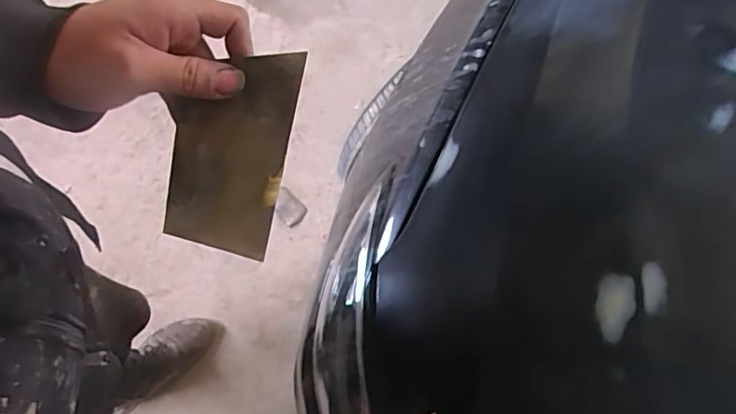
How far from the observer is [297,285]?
150.9 cm

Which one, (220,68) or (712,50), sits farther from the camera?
(712,50)

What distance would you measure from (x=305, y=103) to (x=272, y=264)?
538mm

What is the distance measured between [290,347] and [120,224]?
0.58 metres

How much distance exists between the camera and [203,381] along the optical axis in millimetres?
1385

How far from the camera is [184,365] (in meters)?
1.37

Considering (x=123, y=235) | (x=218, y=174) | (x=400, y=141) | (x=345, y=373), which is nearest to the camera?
(x=218, y=174)

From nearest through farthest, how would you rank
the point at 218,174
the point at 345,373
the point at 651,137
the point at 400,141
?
the point at 218,174
the point at 651,137
the point at 345,373
the point at 400,141

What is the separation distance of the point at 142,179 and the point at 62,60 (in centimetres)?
139.1

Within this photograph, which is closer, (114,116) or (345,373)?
(345,373)

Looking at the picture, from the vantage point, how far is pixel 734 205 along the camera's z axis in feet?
1.85

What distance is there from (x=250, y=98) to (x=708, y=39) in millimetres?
528

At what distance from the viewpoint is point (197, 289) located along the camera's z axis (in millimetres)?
1489

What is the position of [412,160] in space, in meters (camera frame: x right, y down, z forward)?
(0.056, -0.062, 0.752)

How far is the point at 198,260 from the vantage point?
1.51m

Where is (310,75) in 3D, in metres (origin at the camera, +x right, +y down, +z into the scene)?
(-0.190, -0.424, 1.788)

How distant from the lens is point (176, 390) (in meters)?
1.36

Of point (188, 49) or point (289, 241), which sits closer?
point (188, 49)

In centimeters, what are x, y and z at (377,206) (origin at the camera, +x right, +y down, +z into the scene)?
(1.1, -0.1, 76.8)

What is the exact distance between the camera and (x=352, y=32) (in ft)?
6.25

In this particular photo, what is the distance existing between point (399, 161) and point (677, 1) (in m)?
0.37

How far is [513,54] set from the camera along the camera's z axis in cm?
68.4

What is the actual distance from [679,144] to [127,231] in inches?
53.26
